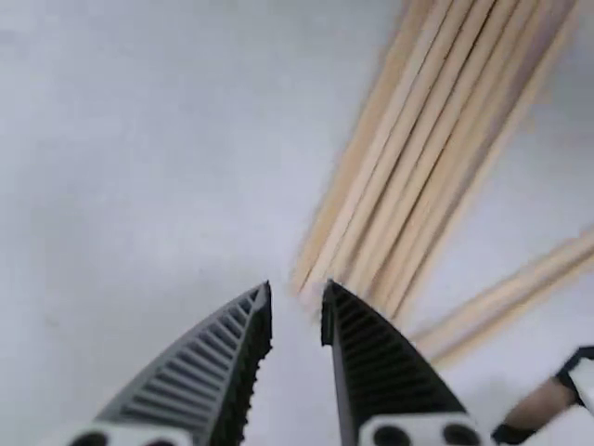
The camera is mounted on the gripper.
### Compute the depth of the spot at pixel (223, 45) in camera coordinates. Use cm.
The camera is 14.0cm from the spot at pixel (223, 45).

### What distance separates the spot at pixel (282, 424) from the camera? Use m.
Roughly 0.196m.

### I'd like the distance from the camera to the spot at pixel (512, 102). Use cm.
Estimated at 14.3cm.

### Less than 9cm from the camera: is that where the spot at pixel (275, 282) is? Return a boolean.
false

